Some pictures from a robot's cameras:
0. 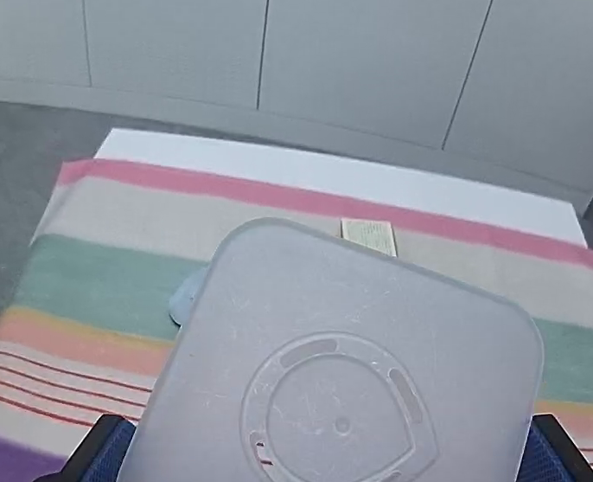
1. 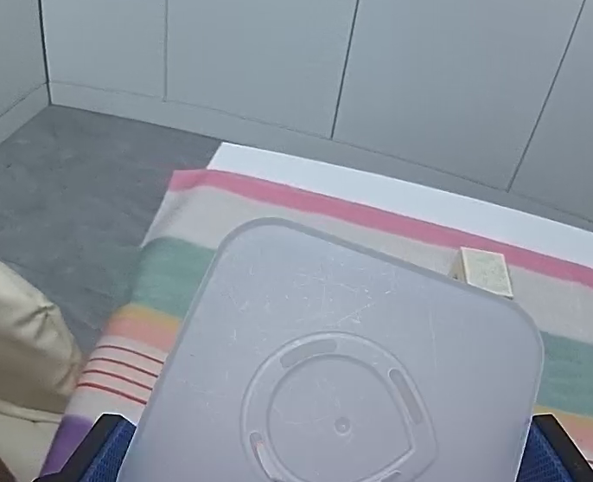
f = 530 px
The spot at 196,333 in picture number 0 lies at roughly 11.1 cm from the camera.
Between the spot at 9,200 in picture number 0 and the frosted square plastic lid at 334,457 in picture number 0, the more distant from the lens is the spot at 9,200 in picture number 0.
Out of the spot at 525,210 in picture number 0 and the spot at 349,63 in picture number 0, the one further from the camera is the spot at 349,63 in picture number 0.
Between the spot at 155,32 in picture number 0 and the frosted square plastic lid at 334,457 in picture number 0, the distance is 125.5 cm.
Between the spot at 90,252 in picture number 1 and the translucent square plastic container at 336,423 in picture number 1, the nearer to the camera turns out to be the translucent square plastic container at 336,423 in picture number 1.
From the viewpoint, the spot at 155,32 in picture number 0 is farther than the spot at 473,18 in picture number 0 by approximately 16.3 cm.
